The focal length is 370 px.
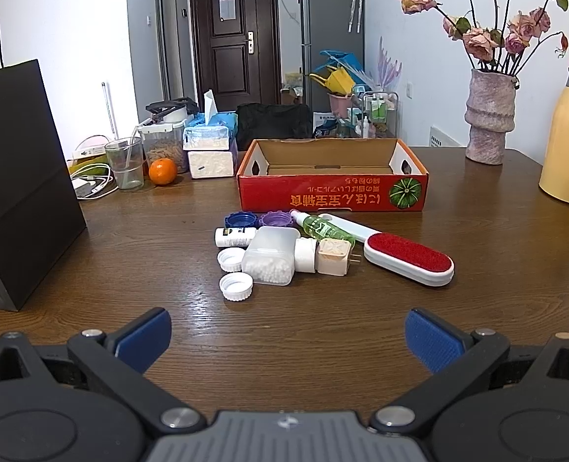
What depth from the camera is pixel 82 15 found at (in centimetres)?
232.3

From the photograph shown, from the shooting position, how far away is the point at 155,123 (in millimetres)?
814

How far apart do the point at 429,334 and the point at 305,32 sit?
3406 mm

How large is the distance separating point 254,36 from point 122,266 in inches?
188.25

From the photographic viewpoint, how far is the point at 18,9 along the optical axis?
218.1 cm

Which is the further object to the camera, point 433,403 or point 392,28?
point 392,28

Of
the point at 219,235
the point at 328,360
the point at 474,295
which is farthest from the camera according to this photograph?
the point at 219,235

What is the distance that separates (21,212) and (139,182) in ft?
1.154

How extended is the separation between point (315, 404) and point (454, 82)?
1627 millimetres

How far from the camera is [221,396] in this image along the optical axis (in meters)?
0.323

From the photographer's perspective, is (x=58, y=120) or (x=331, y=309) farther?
(x=58, y=120)

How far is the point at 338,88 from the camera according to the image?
2826 mm

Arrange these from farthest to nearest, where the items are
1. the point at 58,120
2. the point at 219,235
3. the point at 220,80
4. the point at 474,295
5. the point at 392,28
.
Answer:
the point at 220,80 → the point at 58,120 → the point at 392,28 → the point at 219,235 → the point at 474,295

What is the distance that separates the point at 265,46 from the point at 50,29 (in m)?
2.930

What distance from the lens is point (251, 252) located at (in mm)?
469

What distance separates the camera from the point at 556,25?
0.710 metres

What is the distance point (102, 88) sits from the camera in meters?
2.654

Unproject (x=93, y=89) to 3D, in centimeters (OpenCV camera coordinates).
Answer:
(-162.2, -118.7, 265.2)

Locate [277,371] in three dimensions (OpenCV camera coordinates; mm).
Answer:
(-7, 141, 350)

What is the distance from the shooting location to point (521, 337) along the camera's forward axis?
1.152 ft

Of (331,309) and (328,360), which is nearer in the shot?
(328,360)

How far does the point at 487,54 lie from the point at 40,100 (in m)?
0.841

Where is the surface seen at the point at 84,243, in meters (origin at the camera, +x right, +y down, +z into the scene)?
(-0.350, 0.024, 0.578)
